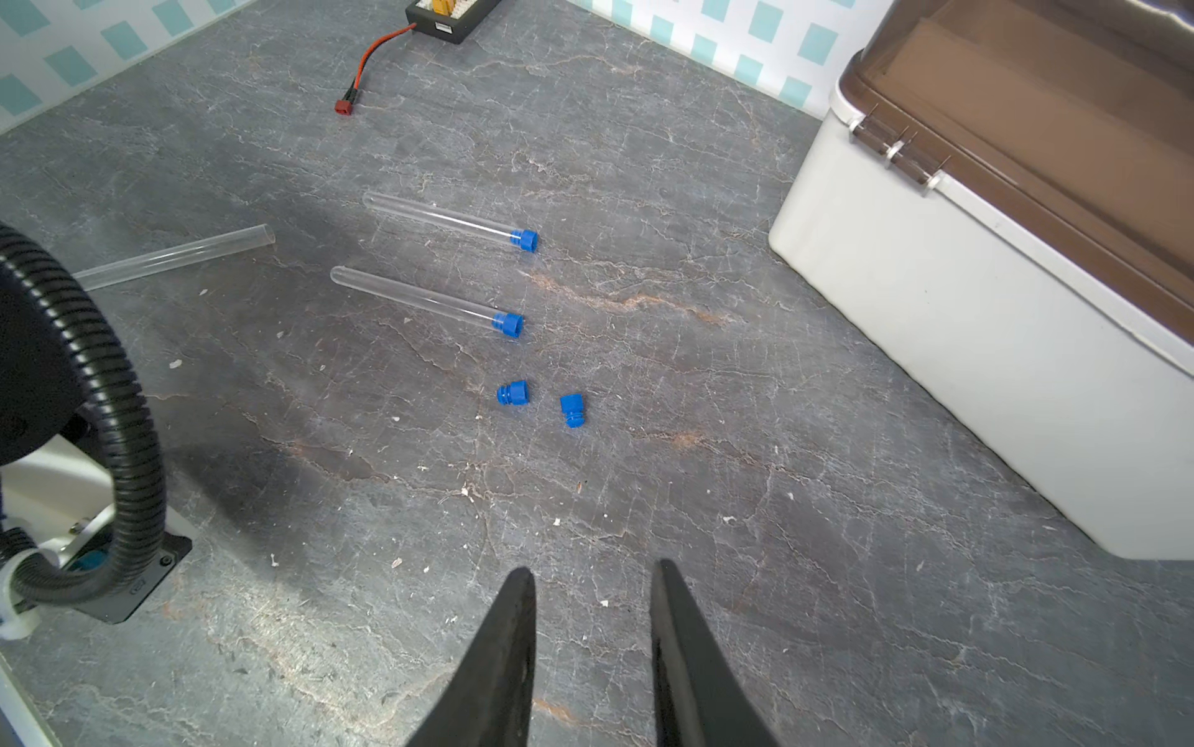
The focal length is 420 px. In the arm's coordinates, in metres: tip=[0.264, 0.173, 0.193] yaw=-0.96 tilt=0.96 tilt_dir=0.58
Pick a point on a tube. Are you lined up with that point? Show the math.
Tube: pixel (408, 294)
Spot straight below the gripper: (577, 604)
Offset right in the image ≈ -0.143 m
Offset up in the image ≈ 0.207 m
Image right, in the arm's axes = (cos(yaw), sin(yaw)) = (cos(-0.96), sin(-0.96)) = (0.574, -0.819)
Image up, in the arm's axes = (-sin(yaw), cos(yaw)) = (0.819, 0.574)
Move = offset right · image right + offset up · image up = -0.143 · (0.574, -0.819) + 0.207 · (0.819, 0.574) = (0.087, 0.236) m
Target = tip + move = (0.264, 0.173) + (0.087, 0.236) = (0.351, 0.409) m
Distance to move = √(0.087² + 0.236²) = 0.252 m
Lined up (within 0.02 m)? 0.252 ≥ 0.02, so no
